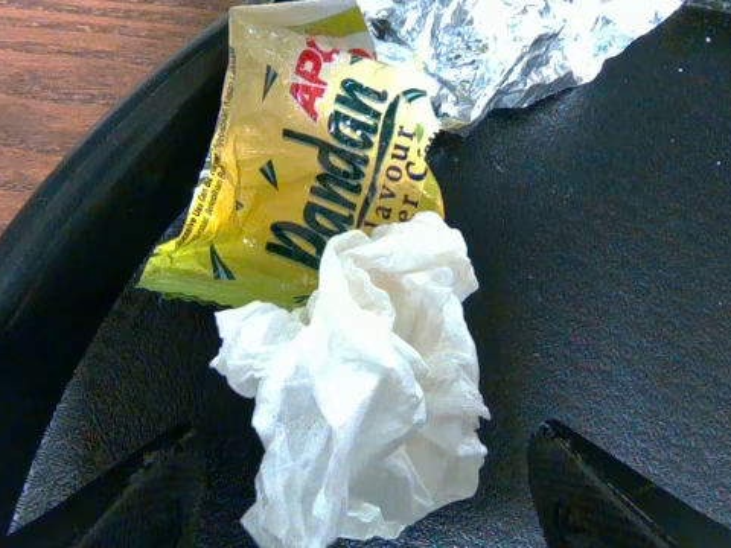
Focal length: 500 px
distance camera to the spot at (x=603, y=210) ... 0.125 m
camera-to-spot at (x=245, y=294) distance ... 0.089 m
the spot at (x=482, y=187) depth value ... 0.120 m
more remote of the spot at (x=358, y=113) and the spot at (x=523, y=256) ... the spot at (x=523, y=256)
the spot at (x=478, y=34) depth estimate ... 0.105 m
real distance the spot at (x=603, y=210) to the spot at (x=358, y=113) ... 0.072 m
